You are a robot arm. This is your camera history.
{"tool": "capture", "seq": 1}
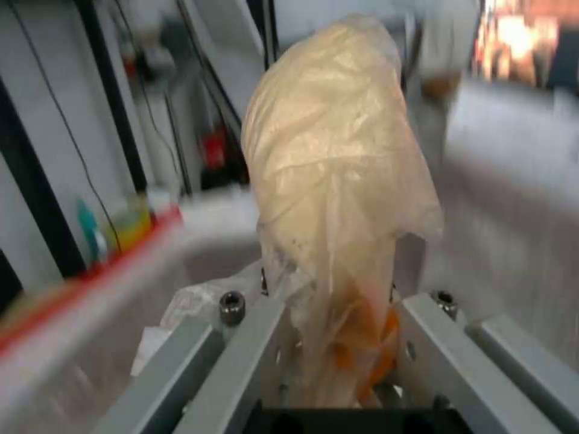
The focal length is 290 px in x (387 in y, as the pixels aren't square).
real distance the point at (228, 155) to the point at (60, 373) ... 101 inches.
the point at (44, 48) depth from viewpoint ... 32 inches.
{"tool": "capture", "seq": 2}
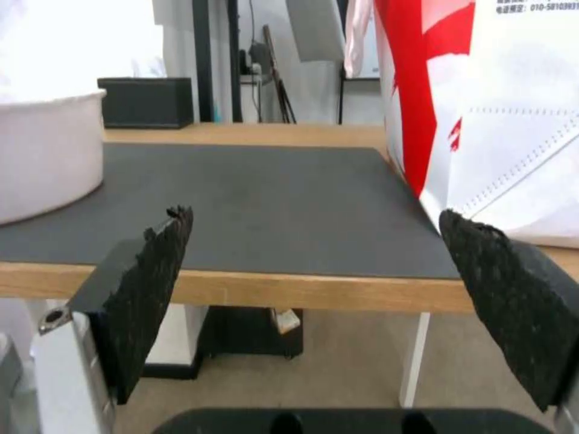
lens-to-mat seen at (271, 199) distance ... 16 inches.
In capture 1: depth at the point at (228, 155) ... 104 inches.
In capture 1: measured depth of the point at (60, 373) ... 7 inches.
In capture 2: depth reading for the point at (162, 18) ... 33 inches.
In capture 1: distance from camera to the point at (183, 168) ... 72 inches.
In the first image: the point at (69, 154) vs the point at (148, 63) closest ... The point at (69, 154).
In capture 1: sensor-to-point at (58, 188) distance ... 33 inches.
